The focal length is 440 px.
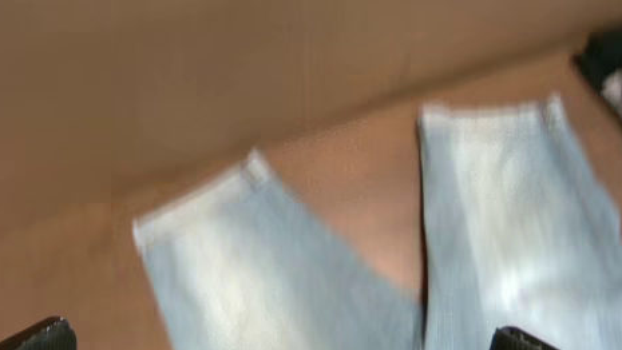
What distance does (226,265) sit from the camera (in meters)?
0.52

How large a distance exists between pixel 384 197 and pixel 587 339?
10.30 inches

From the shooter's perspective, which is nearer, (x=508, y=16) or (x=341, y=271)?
(x=341, y=271)

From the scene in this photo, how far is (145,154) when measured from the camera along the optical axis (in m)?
0.51

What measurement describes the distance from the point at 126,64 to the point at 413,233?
14.34 inches

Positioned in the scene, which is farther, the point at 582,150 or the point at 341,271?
the point at 582,150

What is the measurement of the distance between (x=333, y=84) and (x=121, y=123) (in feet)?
0.81

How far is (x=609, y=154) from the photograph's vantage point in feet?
1.86

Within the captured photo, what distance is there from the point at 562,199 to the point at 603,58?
21.9 centimetres

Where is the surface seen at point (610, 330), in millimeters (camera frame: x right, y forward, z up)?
(317, 472, -166)

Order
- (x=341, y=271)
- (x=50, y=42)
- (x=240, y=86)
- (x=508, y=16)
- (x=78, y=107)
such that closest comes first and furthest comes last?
(x=50, y=42)
(x=78, y=107)
(x=240, y=86)
(x=341, y=271)
(x=508, y=16)

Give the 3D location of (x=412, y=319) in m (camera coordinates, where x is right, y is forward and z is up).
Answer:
(0.111, 0.482, -0.160)

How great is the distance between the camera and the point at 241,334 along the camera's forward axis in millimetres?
478

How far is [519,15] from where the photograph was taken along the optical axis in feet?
1.81

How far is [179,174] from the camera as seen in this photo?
0.57 metres

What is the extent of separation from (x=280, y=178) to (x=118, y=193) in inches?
8.55

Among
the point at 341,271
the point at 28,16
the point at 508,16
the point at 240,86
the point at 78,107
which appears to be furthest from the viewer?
the point at 508,16

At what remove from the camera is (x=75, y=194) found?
0.53 metres

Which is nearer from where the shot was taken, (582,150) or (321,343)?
(321,343)

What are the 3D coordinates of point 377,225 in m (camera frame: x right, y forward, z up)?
(0.080, 0.534, -0.061)

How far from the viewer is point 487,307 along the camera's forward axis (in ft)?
1.59

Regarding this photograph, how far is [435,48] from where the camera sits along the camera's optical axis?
0.55 m

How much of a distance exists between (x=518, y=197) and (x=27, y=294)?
2.011 feet
